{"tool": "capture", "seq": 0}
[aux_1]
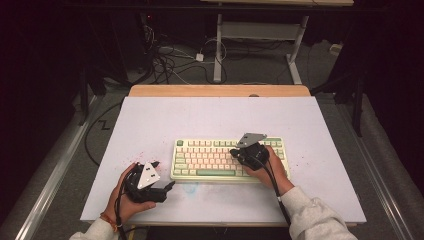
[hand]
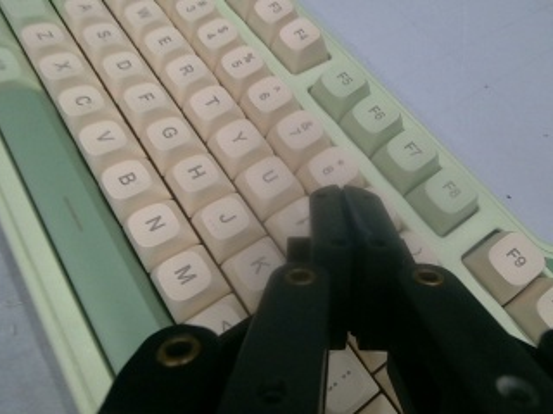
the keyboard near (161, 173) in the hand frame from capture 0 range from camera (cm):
13.0
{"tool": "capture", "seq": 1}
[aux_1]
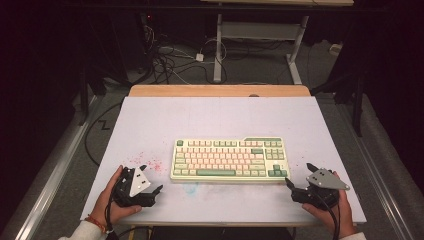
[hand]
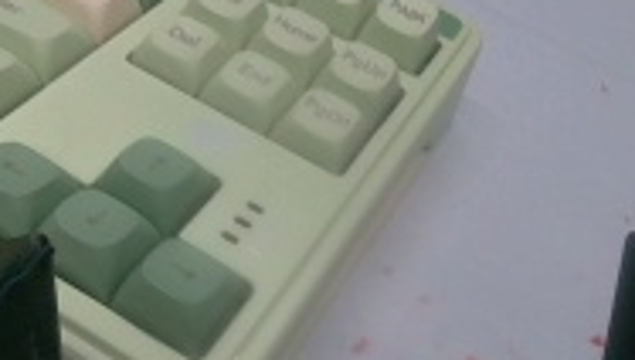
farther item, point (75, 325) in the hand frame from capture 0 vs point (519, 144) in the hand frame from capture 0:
point (519, 144) in the hand frame from capture 0
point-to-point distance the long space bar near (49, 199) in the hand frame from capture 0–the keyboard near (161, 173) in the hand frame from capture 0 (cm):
3.3
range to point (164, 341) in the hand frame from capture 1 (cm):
12.6
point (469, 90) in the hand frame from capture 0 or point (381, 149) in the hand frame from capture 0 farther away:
point (469, 90) in the hand frame from capture 0
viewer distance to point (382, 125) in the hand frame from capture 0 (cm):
13.0
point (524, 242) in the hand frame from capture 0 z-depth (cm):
10.9
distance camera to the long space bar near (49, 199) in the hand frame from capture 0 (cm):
12.0
